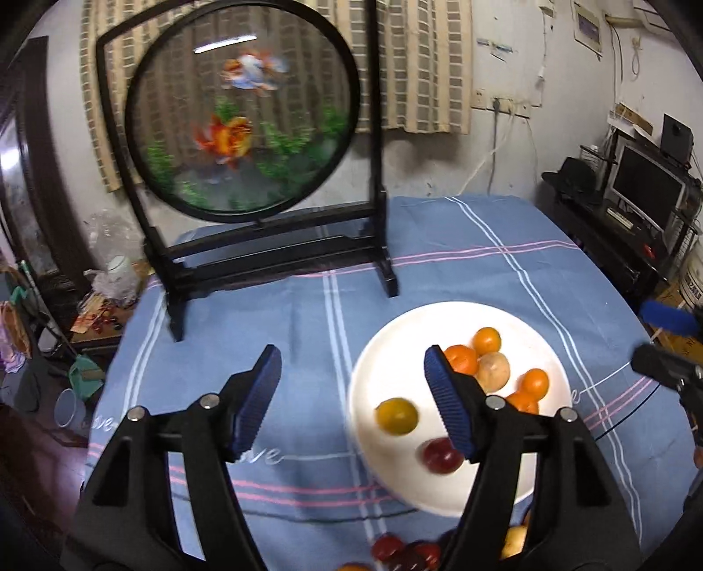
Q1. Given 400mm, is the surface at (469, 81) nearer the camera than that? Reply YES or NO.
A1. NO.

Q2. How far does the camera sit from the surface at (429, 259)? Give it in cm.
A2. ~43.0cm.

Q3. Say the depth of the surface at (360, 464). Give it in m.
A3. ~0.218m.

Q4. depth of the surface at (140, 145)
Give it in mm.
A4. ~228mm.

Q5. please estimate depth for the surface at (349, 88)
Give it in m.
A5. ~0.262m.

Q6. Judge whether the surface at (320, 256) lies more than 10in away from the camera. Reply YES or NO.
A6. YES.

